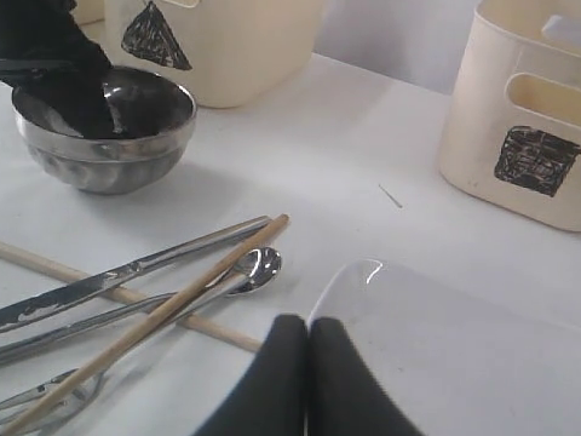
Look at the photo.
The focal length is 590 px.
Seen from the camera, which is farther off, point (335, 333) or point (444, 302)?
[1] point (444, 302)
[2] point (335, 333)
1
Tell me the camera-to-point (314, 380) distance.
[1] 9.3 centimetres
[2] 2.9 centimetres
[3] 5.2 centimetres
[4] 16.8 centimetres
1
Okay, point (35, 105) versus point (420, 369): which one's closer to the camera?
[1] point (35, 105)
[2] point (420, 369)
2
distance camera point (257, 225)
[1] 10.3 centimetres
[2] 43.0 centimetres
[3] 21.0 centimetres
2
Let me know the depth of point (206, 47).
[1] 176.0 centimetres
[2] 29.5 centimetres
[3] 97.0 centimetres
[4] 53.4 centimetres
4
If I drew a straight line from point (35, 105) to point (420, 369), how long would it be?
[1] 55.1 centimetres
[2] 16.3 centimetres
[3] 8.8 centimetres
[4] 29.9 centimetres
4
